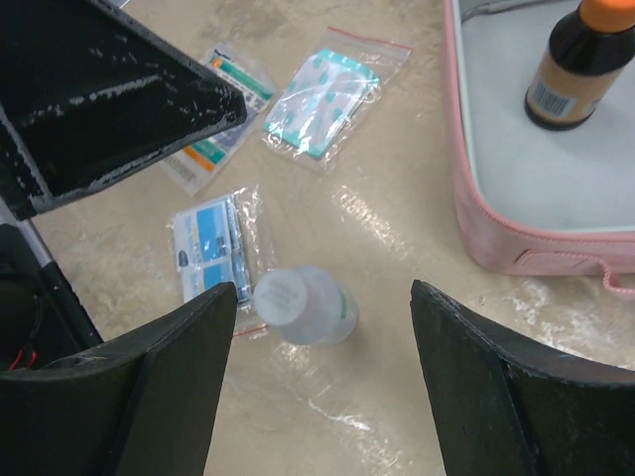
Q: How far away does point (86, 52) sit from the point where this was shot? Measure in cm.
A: Roughly 11.2 cm
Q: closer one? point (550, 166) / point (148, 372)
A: Point (148, 372)
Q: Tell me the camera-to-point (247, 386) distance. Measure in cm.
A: Roughly 28.5 cm
